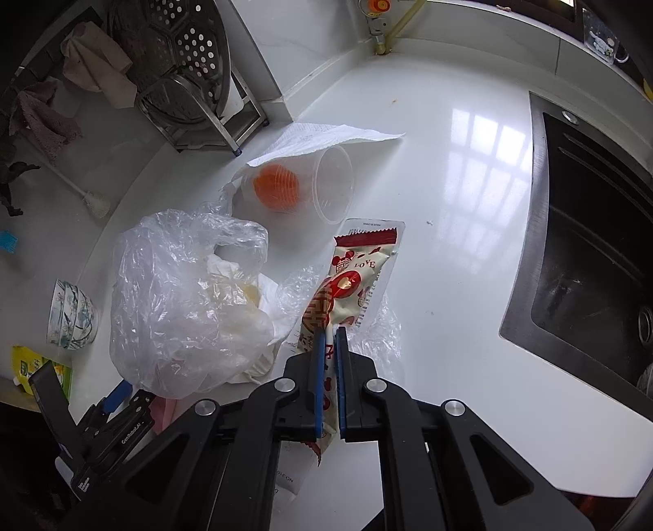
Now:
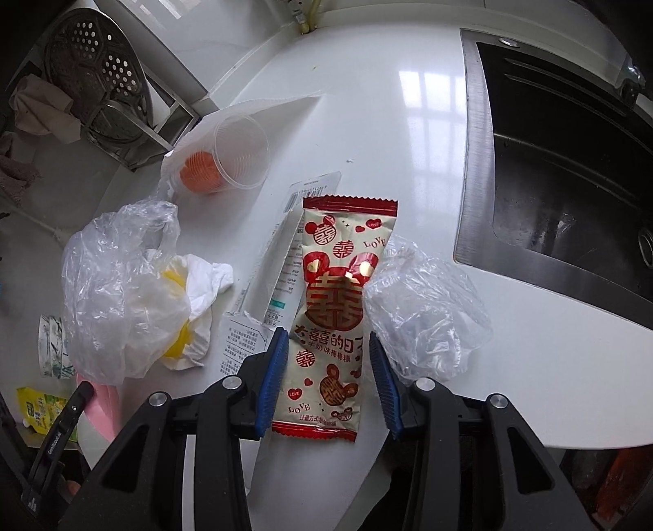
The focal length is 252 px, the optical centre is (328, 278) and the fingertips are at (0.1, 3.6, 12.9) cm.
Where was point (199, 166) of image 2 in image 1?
[282, 185]
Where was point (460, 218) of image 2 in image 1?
[511, 297]
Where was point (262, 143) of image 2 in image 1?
[345, 177]
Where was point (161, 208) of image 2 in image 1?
[251, 229]
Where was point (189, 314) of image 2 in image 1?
[269, 341]
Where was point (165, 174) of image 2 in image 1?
[238, 178]
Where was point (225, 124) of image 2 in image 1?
[326, 153]
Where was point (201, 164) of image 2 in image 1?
[284, 183]
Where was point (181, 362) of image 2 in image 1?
[237, 376]
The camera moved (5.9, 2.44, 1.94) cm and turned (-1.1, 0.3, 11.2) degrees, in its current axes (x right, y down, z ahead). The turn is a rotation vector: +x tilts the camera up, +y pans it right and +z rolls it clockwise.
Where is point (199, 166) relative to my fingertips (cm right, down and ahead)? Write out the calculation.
Match in image 1: (282, 185)
Lens distortion: too large to triangulate
Depth ≈ 19.9 cm
Right of the camera ≈ -12.2 cm
Down from the camera ≈ -10.6 cm
From the fingertips = (right, down, depth) − fingertips = (-12.2, -10.6, 19.9) − (0.1, 3.6, 12.9) = (-12.3, -14.2, 7.0) cm
If I closed now, would that point be between the fingertips? no
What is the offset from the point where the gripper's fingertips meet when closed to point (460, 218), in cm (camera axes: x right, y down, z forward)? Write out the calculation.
Match in image 1: (511, 297)
Lens distortion: too large to triangulate
Depth ≈ 14.3 cm
Right of the camera ≈ 8.5 cm
Down from the camera ≈ -3.9 cm
From the fingertips = (right, down, depth) − fingertips = (8.5, -3.9, 14.3) − (0.1, 3.6, 12.9) = (8.4, -7.5, 1.4) cm
If I closed now, would that point be between the fingertips? no
